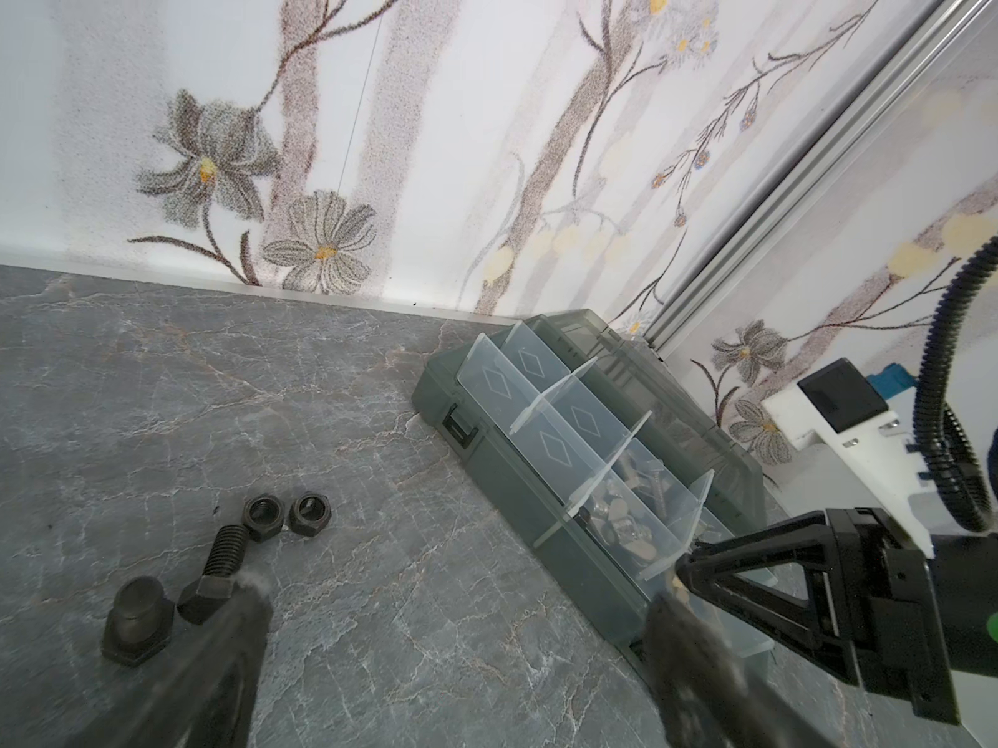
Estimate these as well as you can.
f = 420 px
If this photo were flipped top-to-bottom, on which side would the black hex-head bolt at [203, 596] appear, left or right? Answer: left
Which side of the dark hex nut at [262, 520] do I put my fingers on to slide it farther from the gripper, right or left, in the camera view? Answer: right
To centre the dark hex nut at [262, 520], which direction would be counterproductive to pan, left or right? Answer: right
